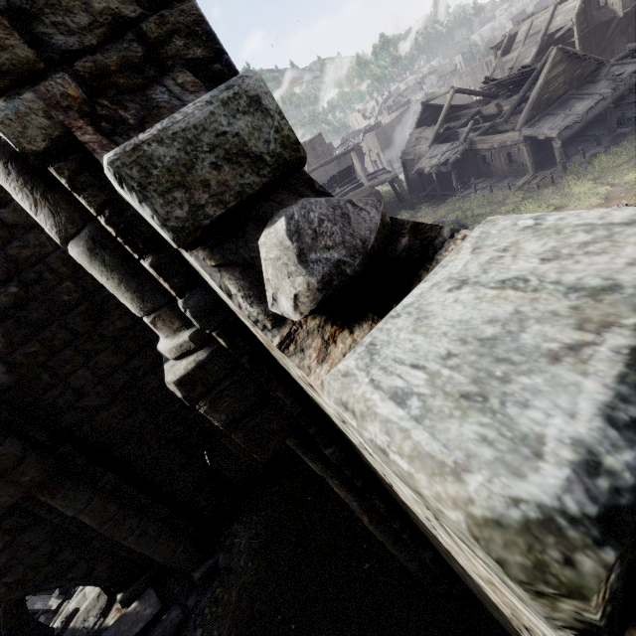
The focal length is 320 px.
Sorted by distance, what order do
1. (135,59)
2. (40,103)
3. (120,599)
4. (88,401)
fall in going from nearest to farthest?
(40,103) < (135,59) < (88,401) < (120,599)

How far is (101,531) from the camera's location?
671cm

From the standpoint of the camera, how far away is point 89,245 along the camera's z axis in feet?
7.24

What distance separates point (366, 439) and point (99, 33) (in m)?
2.49

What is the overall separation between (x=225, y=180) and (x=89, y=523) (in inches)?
324

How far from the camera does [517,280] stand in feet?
2.60

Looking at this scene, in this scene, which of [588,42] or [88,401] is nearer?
[88,401]

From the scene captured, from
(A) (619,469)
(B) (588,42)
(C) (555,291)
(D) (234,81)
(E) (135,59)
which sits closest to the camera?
(A) (619,469)

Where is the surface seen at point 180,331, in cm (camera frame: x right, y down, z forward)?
(-112, 11, 258)

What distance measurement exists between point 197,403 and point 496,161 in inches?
1163

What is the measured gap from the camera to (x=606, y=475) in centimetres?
45

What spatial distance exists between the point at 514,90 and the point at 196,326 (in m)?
37.2

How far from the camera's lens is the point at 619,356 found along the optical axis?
0.53m

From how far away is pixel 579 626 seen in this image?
48 cm

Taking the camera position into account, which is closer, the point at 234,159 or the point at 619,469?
the point at 619,469

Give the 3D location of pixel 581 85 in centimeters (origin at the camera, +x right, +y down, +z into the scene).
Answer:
(1837, -1616, 2214)

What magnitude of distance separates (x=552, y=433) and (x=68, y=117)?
2.45 meters

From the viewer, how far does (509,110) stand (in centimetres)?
2403

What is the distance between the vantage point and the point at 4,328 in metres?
5.72

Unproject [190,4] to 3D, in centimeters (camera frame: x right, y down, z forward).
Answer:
(-76, -187, 190)

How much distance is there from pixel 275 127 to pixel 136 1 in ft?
3.95

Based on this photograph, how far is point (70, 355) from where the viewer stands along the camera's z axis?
6.25 meters

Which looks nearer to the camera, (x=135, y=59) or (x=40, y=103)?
(x=40, y=103)
